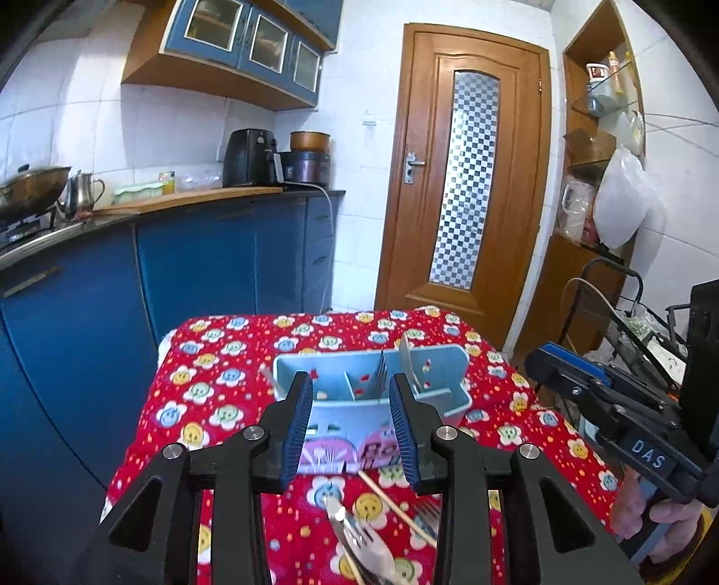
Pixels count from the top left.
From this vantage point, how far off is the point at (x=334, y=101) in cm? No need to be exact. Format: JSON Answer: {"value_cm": 131}
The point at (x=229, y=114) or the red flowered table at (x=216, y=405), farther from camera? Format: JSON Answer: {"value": "point at (x=229, y=114)"}
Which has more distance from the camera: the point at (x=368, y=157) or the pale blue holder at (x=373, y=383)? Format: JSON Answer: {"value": "point at (x=368, y=157)"}
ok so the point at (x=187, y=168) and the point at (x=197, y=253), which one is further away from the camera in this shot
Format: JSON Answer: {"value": "point at (x=187, y=168)"}
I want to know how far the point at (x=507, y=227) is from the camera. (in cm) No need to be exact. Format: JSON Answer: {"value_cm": 131}
